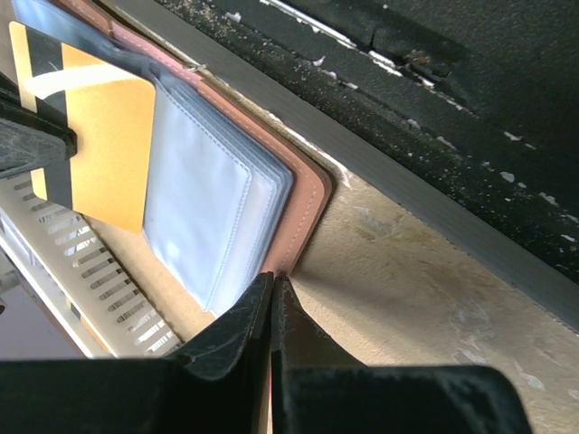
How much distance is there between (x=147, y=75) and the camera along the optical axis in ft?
0.460

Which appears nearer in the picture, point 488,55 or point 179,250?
point 488,55

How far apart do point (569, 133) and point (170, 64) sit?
0.119m

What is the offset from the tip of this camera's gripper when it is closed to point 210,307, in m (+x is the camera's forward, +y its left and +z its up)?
(0.033, 0.031, -0.017)

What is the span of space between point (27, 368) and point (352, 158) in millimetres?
97

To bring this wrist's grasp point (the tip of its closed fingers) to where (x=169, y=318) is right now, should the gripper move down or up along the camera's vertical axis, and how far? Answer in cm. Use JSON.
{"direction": "down", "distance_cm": 4.6}

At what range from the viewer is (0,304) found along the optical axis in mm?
488

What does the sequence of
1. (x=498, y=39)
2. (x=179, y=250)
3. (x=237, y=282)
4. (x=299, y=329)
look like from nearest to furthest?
(x=498, y=39) → (x=299, y=329) → (x=237, y=282) → (x=179, y=250)

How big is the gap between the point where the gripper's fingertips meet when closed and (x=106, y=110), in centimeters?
9.3

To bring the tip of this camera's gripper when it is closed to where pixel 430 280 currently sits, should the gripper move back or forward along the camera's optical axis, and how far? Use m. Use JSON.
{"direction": "back", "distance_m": 0.036}

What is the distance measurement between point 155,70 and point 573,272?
145mm

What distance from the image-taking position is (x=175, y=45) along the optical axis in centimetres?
13.5

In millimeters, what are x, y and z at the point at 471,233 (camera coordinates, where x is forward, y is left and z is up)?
(106, -50, -5)

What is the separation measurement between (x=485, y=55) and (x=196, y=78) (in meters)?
0.091

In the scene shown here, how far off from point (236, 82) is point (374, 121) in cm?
4.7

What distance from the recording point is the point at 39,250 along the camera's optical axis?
25.1 centimetres

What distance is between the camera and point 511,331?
0.102 m

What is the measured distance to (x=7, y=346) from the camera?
575 mm

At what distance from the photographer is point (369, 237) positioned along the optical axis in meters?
0.119

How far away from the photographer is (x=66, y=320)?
0.324 meters

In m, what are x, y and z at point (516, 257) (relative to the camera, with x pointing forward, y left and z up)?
(0.103, -0.061, -0.011)

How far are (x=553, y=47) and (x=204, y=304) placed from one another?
161mm

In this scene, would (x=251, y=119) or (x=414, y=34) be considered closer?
(x=414, y=34)

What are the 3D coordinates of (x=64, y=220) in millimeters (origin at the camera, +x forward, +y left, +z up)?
(273, 158, -2)

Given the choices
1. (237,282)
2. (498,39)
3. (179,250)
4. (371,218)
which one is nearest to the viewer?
(498,39)

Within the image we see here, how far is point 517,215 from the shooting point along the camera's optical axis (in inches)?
4.10

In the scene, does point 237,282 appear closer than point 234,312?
No
